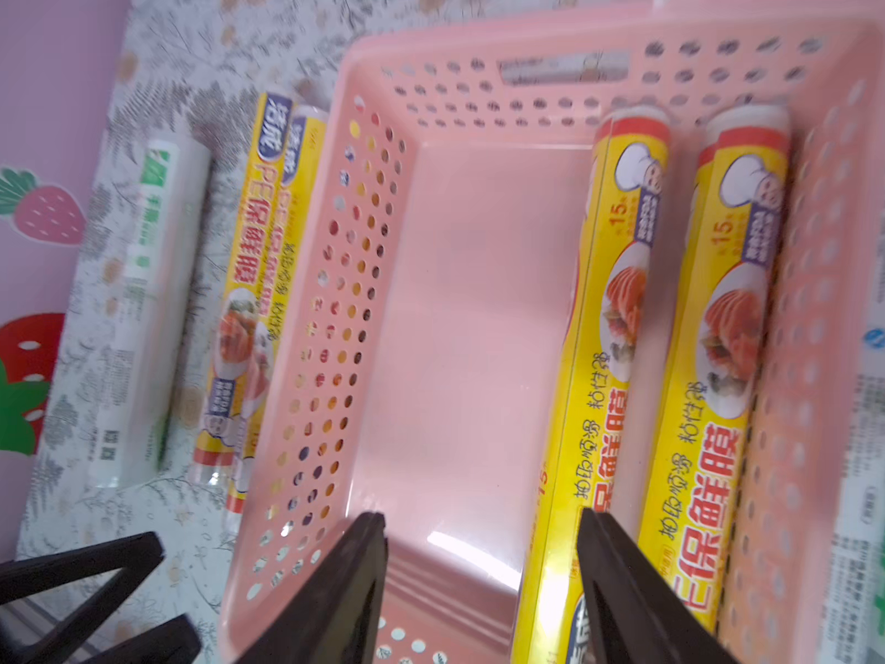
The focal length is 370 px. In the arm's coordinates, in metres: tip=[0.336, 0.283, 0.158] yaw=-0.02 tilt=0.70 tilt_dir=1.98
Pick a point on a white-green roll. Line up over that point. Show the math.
White-green roll: at (139, 315)
Where the gripper would land: (551, 462)
Error right in the picture ≈ -0.360 m
Error up in the picture ≈ 0.094 m
Picture right, in the arm's axes = (cos(yaw), sin(yaw)) = (cos(-0.02), sin(-0.02)) = (1.000, -0.020)
Picture up, in the arm's axes = (-sin(yaw), cos(yaw)) = (0.020, 1.000)
Move = error right * picture right + error up * picture up = -0.360 * (1.000, -0.020) + 0.094 * (0.020, 1.000) = (-0.358, 0.101) m
Target = tip + move = (0.336, 0.283) + (-0.358, 0.101) = (-0.022, 0.384) m
Length of the move = sqrt((-0.358)^2 + 0.101^2) = 0.372 m
Lined up before the move (within 0.02 m)? 0.372 >= 0.02, so no
